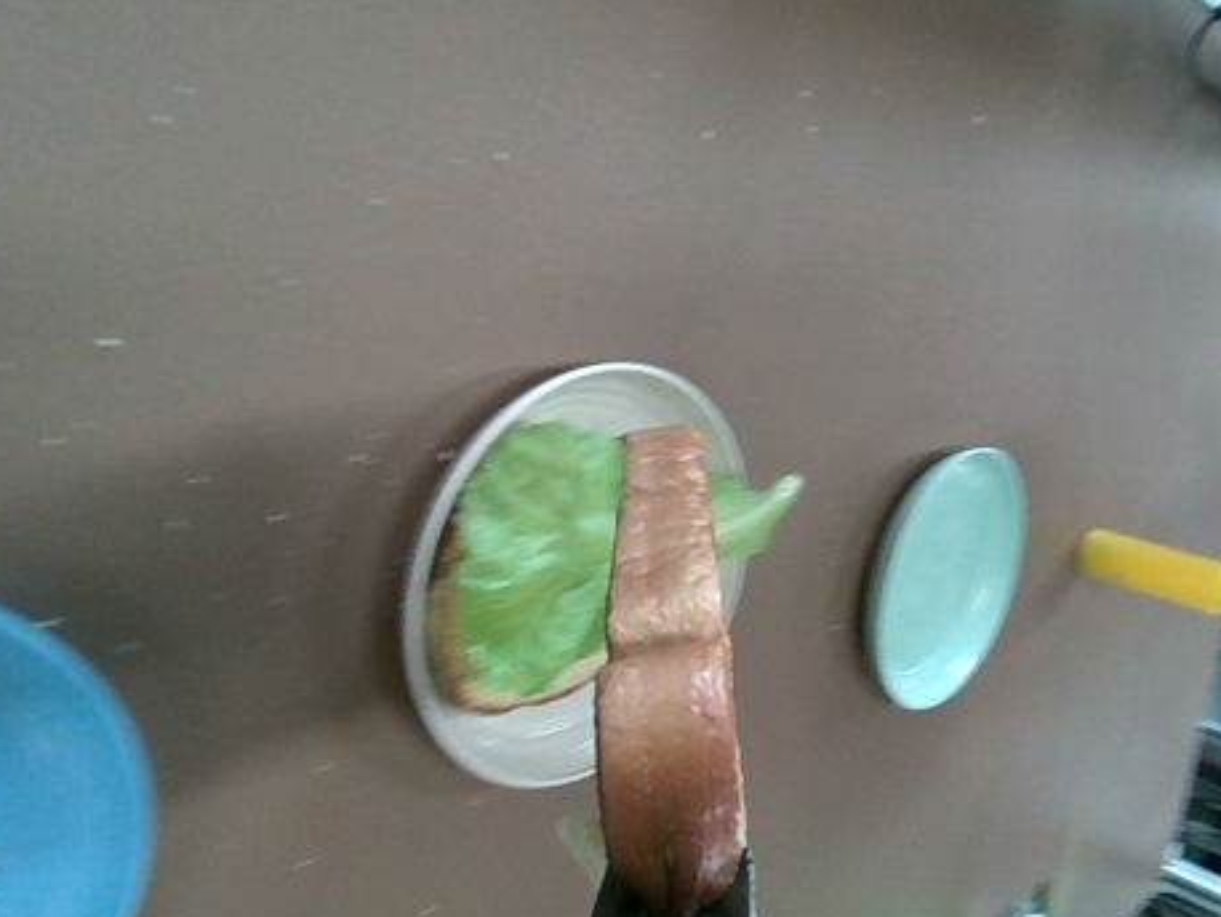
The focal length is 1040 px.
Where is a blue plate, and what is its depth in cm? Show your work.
Position in the image: (950, 558)
Opposite edges: (901, 705), (986, 450)
Apparent size = √((986 − 901)² + (705 − 450)²) = 269 px
Physical size ≈ 19.8 cm
Distance = focal length × physical size / apparent size = 1040 × 19.8 / 269 = 76.6 cm
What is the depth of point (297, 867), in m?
0.417
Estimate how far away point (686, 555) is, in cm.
16.1
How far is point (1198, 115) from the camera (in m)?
1.004
